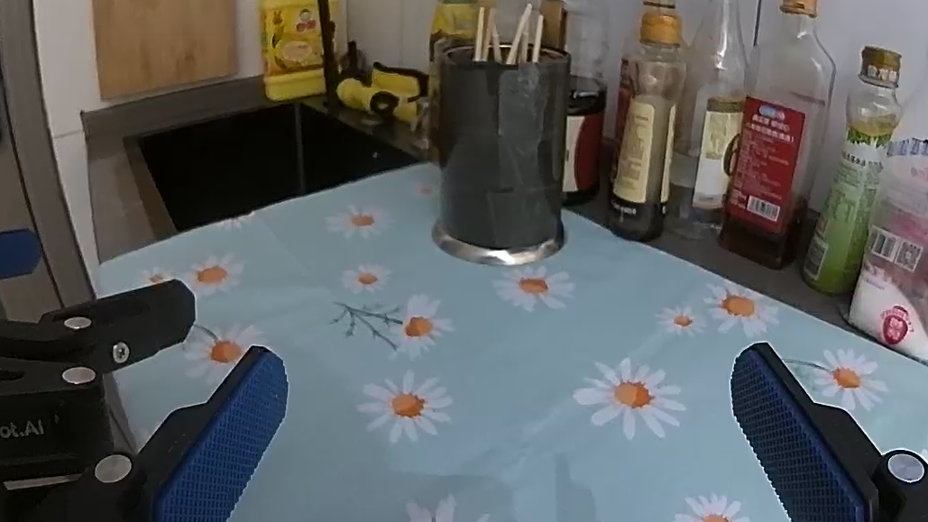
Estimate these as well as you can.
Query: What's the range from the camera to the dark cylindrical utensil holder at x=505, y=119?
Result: 41.1 centimeters
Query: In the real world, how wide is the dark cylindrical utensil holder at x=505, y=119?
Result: 10.0 centimeters
